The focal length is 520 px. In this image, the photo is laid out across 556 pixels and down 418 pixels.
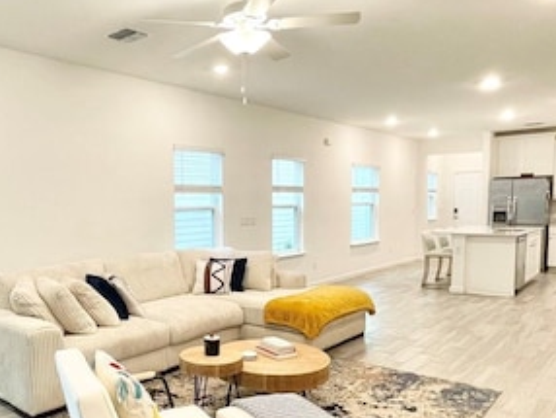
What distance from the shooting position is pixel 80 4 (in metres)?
3.38

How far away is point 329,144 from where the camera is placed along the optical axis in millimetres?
9107

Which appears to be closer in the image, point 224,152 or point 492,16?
point 492,16

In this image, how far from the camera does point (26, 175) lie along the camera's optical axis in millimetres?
4235

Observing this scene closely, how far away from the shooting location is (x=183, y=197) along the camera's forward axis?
6.18 metres

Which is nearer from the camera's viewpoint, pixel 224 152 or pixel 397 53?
pixel 397 53

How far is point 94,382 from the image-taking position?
1870 mm

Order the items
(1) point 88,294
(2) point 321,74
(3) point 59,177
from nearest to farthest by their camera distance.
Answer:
(1) point 88,294 < (3) point 59,177 < (2) point 321,74

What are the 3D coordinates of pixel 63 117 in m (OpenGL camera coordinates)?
(-2.03, 0.86, -4.59)

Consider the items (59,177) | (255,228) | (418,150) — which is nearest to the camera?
(59,177)

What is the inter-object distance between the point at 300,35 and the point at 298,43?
178 mm

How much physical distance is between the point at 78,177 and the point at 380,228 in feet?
23.9

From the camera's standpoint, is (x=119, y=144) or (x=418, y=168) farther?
(x=418, y=168)

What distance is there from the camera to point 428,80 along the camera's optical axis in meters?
6.46

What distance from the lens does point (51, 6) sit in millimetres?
3360

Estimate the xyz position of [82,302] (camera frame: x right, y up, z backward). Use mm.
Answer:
(-1544, -733, -3800)

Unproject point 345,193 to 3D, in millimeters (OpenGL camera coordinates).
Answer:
(1033, 245, -9608)

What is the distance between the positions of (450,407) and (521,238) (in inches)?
207

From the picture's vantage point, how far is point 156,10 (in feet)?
12.0

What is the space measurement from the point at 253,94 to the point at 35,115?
309 centimetres

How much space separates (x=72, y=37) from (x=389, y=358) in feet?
12.8

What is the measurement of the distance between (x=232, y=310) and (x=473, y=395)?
6.44 ft

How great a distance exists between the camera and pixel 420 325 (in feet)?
20.7
